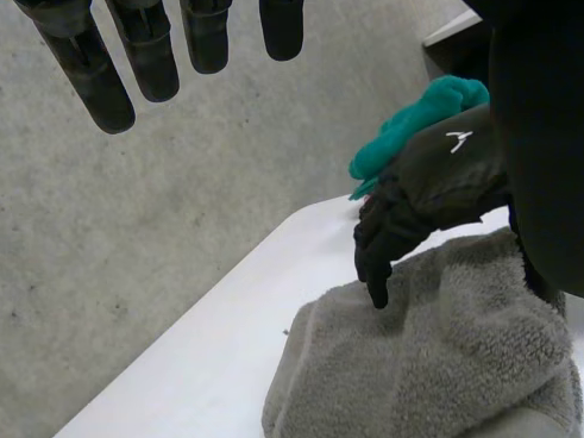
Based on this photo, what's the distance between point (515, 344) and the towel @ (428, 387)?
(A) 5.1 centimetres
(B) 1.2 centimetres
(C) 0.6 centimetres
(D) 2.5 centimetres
(A) 5.1 centimetres
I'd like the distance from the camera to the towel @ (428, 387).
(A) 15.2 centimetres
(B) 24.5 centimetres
(B) 24.5 centimetres
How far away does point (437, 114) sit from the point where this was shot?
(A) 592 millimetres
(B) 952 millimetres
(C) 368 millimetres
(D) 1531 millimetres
(A) 592 millimetres
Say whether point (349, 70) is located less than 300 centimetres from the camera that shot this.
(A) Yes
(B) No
(A) Yes
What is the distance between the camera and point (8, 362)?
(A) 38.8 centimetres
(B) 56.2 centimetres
(B) 56.2 centimetres
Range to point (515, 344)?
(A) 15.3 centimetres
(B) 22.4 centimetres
(B) 22.4 centimetres
